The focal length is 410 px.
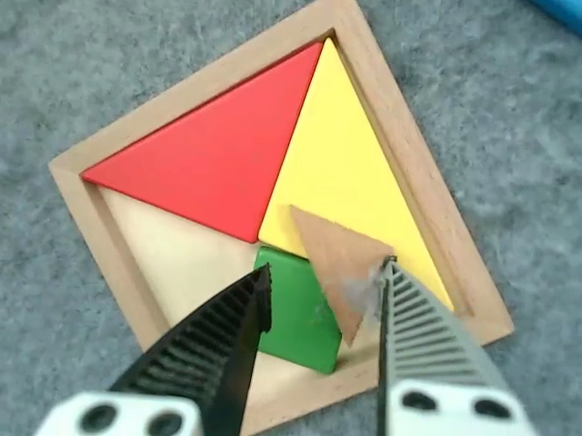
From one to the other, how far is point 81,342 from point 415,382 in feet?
0.461

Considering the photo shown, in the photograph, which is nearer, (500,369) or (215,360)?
(215,360)

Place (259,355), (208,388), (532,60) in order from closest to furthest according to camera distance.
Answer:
(208,388)
(532,60)
(259,355)

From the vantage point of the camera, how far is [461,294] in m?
0.130

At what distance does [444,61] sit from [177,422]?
12.5 centimetres

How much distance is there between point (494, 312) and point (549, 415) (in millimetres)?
44

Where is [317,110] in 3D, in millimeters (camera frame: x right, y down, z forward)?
(9, -34, 130)

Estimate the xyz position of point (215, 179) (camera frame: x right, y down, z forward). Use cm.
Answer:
(-2.5, -1.3, 13.9)

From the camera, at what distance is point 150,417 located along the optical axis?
7.1cm

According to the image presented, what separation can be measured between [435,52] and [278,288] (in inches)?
3.61

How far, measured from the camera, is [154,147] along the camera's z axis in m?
0.141

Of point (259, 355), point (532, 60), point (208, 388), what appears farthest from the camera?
point (259, 355)

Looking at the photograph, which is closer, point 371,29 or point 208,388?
point 208,388

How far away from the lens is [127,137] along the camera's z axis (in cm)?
14.3

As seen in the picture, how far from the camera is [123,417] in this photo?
7.1 cm

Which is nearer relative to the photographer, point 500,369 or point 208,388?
point 208,388

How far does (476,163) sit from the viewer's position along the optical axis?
13.3 centimetres

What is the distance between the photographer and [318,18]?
0.128 meters

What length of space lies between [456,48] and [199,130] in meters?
0.087

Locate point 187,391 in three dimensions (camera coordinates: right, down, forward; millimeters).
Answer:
(-20, 34, 81)

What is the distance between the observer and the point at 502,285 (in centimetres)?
13.6

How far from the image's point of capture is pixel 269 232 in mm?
136

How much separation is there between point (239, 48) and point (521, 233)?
109mm
